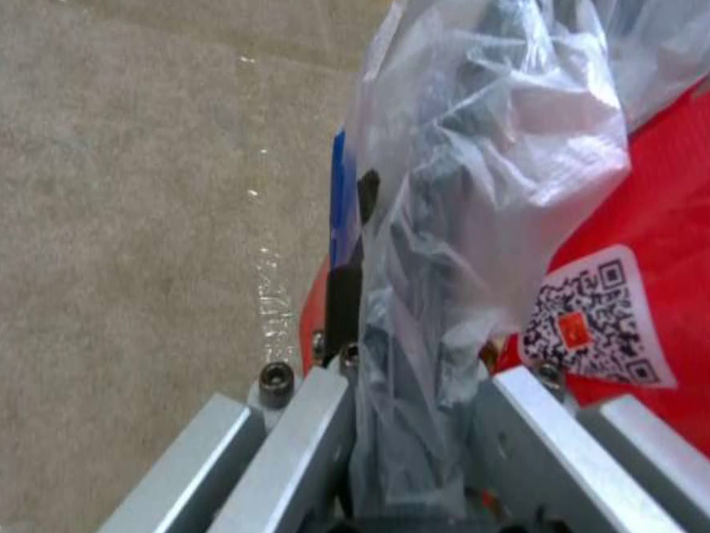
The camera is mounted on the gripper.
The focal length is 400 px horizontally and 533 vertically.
From where this photo was taken, how far away is the spot at column 628, row 307 in millimetres? Just the number. -> 95
What distance is there between the spot at column 628, row 307 and the spot at column 42, row 383 in millimetres? Just the number. -> 499
Order the spot at column 601, row 194 and the spot at column 42, row 383 by distance to the camera: which is closest? -> spot at column 601, row 194
For the spot at column 92, row 49 and the spot at column 42, row 378, which is farther from the camera? -> spot at column 92, row 49
Quick one: depth of the spot at column 608, row 315 in millimetres? Just the number. -> 99
